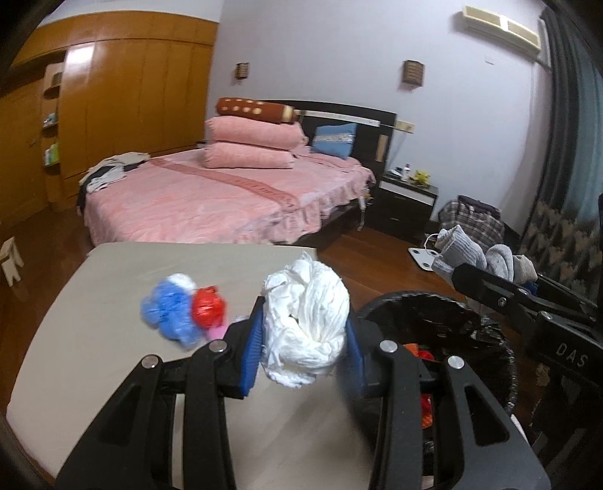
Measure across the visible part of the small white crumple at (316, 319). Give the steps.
Actual size ≈ 3.6 cm
Edge pixels: (263, 319), (346, 319)
Size in pixels = 346 - 263 = 83 px
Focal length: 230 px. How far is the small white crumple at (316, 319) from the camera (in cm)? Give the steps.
Depth = focal length · actual size / size in pixels = 230 · 3.6 / 83 = 10.0 cm
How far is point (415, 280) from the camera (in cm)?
135.6
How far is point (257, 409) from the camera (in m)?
0.225
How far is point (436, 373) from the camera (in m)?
0.063
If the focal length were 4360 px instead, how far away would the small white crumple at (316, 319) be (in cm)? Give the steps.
Depth = focal length · actual size / size in pixels = 4360 · 3.6 / 83 = 189.1 cm
